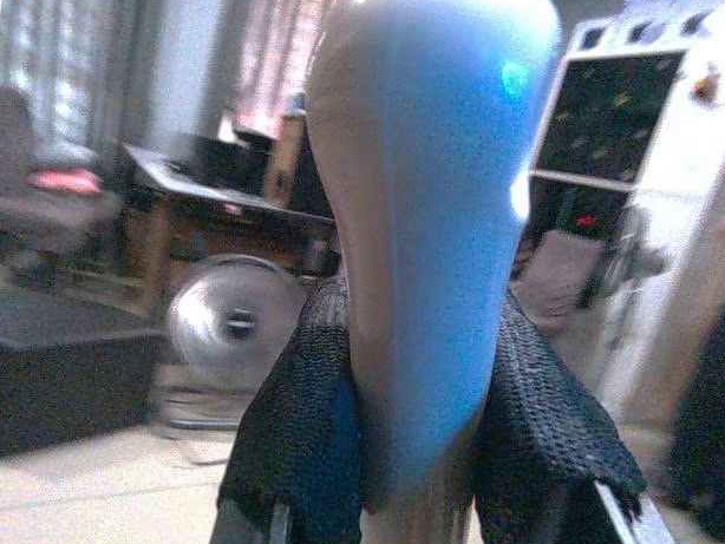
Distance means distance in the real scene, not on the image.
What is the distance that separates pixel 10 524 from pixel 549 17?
1236 millimetres

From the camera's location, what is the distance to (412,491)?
6.8 cm

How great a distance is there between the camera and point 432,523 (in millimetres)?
72

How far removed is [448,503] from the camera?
70 mm

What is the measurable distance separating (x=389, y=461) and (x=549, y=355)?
2.7 cm

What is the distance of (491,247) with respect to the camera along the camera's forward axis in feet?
0.19

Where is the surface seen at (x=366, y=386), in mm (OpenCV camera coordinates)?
(1, 15, 64)

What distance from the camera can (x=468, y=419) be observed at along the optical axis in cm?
6.4

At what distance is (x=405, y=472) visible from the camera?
0.07 m

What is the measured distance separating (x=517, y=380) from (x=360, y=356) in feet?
0.07

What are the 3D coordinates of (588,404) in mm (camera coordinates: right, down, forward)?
(29, 17, 62)

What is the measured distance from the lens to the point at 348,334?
0.07 meters

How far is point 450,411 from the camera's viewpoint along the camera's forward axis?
0.06 m
